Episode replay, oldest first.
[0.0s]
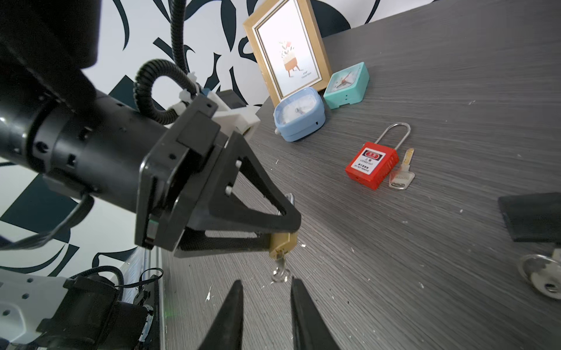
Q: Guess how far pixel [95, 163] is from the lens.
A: Maybe 10cm.
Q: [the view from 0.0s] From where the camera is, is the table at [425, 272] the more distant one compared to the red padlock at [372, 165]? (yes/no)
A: no
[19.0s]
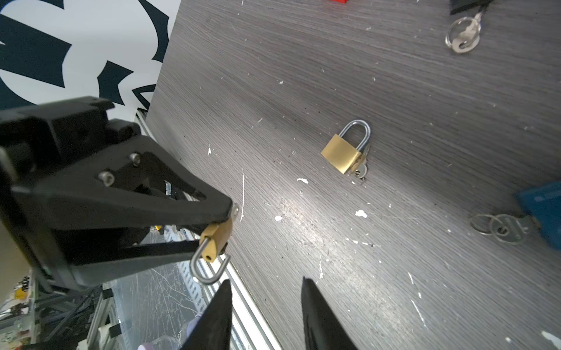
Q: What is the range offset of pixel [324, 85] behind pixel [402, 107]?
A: I'd say 5cm.
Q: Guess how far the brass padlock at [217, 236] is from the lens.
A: Looks like 11cm.
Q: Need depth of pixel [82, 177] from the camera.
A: That's 9cm.
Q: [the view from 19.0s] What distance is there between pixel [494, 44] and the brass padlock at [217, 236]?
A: That's roughly 25cm.
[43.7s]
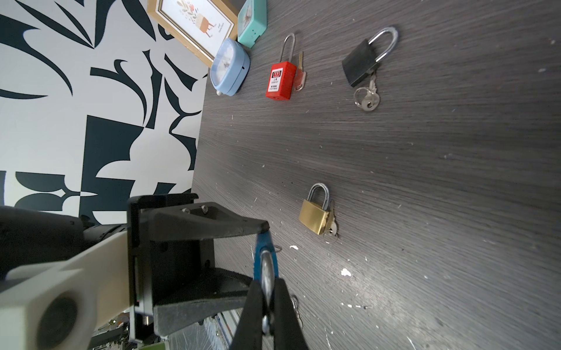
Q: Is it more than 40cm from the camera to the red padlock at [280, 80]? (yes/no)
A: no
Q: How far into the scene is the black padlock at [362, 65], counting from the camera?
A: It's about 19cm away.
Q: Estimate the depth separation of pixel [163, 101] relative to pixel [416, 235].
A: Pixel [163, 101] sits 49cm further back.
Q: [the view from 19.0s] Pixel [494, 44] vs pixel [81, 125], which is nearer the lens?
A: Pixel [81, 125], by the look of it.
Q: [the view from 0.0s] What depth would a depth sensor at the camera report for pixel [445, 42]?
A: Somewhere near 28cm.
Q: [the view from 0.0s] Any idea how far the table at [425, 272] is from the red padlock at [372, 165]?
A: Roughly 11cm.
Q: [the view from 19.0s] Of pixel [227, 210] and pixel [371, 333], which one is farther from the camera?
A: It's pixel [371, 333].
